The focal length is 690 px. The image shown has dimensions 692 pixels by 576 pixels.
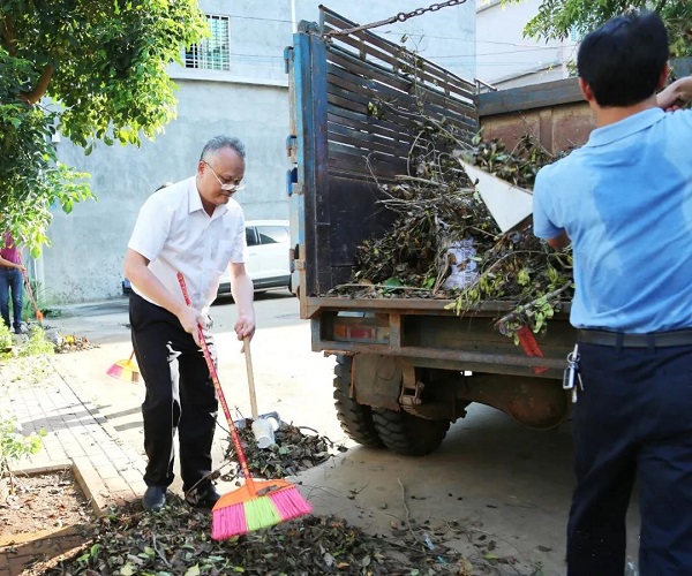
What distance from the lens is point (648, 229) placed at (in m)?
1.85

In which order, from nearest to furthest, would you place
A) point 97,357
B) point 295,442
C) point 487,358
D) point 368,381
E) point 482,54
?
point 487,358 → point 368,381 → point 295,442 → point 97,357 → point 482,54

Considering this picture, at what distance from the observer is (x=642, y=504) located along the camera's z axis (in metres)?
1.92

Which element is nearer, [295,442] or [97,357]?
[295,442]

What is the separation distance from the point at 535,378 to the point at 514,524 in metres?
0.76

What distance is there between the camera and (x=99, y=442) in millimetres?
4719

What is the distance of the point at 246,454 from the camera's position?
4352 millimetres

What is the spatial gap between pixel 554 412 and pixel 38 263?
600 inches

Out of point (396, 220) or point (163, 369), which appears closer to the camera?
point (163, 369)

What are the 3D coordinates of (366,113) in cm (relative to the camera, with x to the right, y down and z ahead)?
(12, -108, 426)

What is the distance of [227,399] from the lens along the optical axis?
6.23 metres

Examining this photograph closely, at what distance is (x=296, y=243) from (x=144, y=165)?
48.8 ft

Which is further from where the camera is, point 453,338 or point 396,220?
point 396,220

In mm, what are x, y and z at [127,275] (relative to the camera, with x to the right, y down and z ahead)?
(-1040, -58, 3291)

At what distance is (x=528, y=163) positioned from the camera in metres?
3.86

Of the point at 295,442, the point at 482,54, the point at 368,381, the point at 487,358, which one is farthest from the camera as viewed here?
the point at 482,54

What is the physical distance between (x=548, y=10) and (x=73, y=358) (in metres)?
7.49

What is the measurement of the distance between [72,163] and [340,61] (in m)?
14.6

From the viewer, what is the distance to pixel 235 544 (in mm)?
3045

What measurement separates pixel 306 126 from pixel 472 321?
4.54ft

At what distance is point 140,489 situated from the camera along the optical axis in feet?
12.6

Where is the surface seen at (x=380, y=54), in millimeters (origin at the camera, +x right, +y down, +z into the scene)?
(217, -1491, 4418)

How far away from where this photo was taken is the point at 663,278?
1.84m
